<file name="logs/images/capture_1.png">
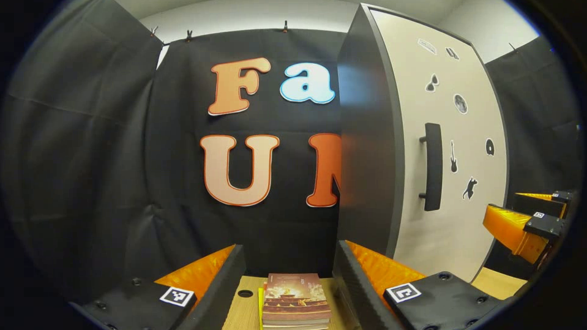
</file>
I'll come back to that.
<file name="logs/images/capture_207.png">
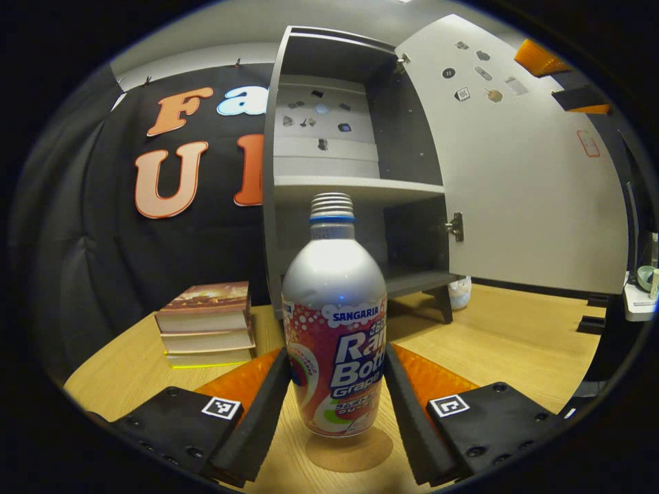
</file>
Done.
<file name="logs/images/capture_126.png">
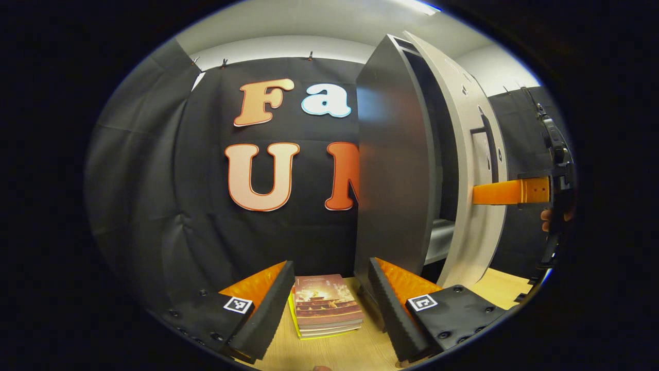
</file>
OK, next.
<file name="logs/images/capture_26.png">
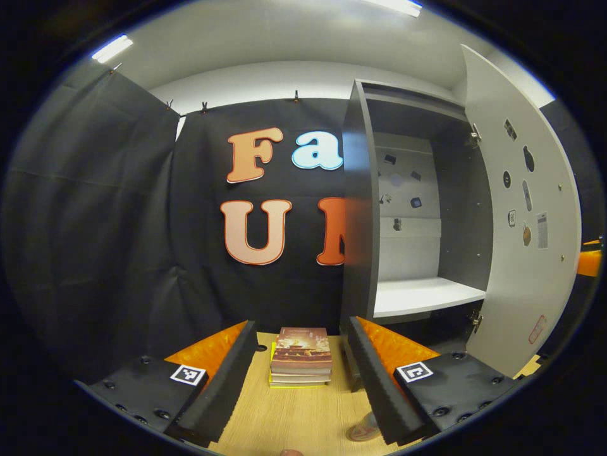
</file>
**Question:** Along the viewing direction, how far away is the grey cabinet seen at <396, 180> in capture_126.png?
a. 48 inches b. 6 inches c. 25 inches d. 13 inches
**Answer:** d

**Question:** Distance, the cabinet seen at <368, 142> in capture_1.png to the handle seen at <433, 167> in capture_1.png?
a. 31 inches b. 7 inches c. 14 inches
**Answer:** b

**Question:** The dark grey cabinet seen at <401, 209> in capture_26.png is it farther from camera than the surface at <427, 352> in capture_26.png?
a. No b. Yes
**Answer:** b

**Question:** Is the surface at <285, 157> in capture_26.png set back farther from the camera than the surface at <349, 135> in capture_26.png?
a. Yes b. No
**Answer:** a

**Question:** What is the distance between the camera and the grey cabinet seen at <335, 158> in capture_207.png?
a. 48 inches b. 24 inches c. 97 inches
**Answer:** b

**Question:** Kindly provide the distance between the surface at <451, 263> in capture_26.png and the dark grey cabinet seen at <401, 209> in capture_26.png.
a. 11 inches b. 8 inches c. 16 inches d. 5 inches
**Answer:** a

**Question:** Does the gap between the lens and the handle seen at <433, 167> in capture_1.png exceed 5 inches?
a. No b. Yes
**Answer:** b

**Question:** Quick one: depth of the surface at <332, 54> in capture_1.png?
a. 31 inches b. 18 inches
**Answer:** a

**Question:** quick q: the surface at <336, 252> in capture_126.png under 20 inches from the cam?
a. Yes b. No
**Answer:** b

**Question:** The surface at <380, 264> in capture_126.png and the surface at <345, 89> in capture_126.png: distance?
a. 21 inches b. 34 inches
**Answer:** b

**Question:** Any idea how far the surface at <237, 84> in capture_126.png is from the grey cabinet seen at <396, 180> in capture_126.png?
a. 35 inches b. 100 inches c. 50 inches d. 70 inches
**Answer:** a

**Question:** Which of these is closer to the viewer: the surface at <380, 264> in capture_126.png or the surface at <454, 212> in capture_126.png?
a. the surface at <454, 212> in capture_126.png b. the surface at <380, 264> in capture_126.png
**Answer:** b

